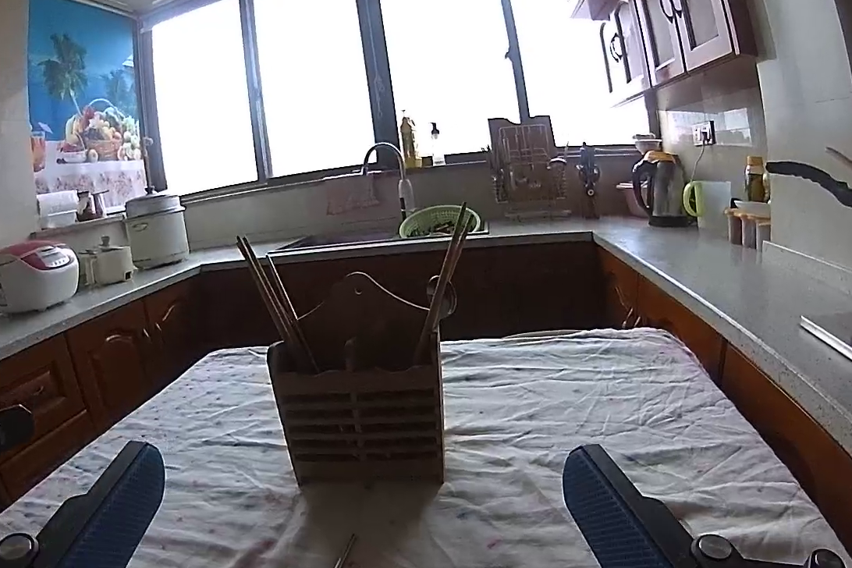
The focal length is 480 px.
deeper object, the rice cooker near (157,215) vs the slatted wooden utensil holder near (356,423): rice cooker
the slatted wooden utensil holder near (356,423) est. width (millimetres): 147
